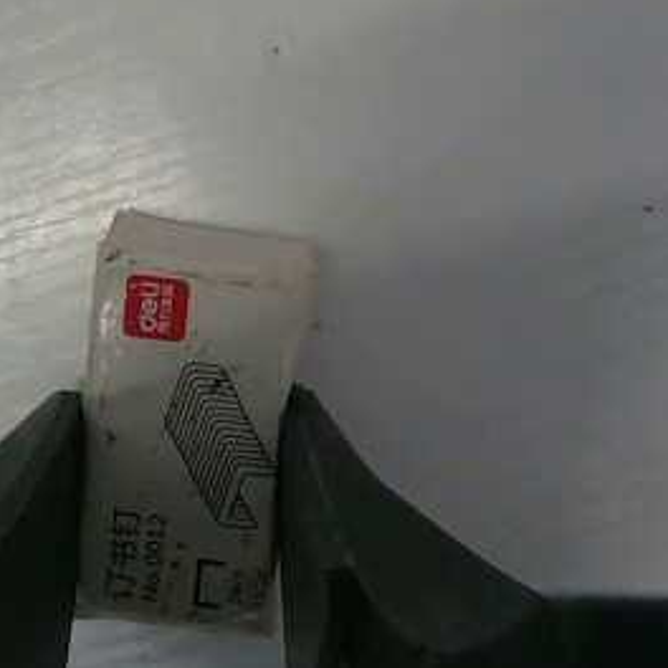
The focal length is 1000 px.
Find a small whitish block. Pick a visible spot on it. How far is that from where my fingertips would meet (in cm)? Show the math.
Where the fingertips would meet: pixel (180, 419), depth ≈ 14.9 cm
Small whitish block: pixel (201, 309), depth ≈ 13.4 cm
Forward = object depth − fingertip depth = 13.4 − 14.9 = -1.5 cm
Right of the fingertips ≈ 0.3 cm
Down from the fingertips ≈ -1.7 cm
Straight-line distance = √(forward² + right² + down²) = √((-1.5)² + 0.3² + (-1.7)²) = 2.3 cm
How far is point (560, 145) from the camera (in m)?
0.143
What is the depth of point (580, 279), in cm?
14.4
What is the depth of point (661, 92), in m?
0.141
